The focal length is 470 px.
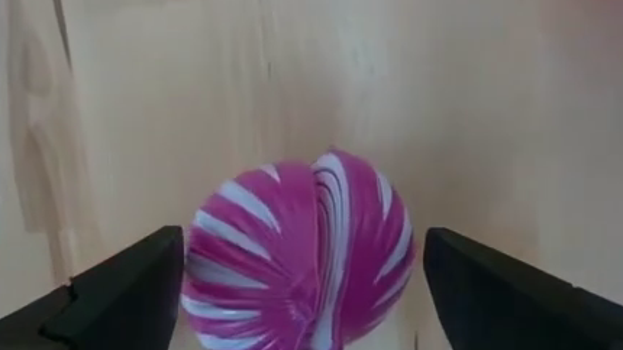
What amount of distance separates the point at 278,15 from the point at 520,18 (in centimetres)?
6.9

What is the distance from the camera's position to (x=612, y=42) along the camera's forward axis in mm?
142

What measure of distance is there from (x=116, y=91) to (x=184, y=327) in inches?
3.00

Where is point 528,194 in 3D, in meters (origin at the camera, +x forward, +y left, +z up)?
(0.146, -0.064, -0.006)

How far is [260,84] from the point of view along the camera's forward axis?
137 millimetres

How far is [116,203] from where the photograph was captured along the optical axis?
0.14m

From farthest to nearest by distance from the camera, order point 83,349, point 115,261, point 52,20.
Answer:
point 52,20 > point 115,261 > point 83,349

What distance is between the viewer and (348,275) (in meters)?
0.10

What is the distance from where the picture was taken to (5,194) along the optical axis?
136mm

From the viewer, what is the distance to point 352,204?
0.10 m

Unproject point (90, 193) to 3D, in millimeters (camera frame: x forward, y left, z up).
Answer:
(138, 68, -6)

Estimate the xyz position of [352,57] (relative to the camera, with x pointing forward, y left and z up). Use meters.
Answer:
(0.138, -0.012, 0.034)

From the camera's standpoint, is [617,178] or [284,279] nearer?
[284,279]

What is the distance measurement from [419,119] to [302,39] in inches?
1.63

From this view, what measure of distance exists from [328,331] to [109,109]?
0.09 metres

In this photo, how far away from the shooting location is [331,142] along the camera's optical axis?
0.14 metres

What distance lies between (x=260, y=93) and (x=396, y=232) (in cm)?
5.9

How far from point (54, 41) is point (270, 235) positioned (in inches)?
3.59

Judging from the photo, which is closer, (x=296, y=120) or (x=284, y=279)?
(x=284, y=279)

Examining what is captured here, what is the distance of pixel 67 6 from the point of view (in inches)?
5.12

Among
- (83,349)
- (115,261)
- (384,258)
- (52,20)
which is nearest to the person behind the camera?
(83,349)

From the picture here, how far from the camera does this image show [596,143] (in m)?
0.14

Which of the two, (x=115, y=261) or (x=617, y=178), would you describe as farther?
(x=617, y=178)
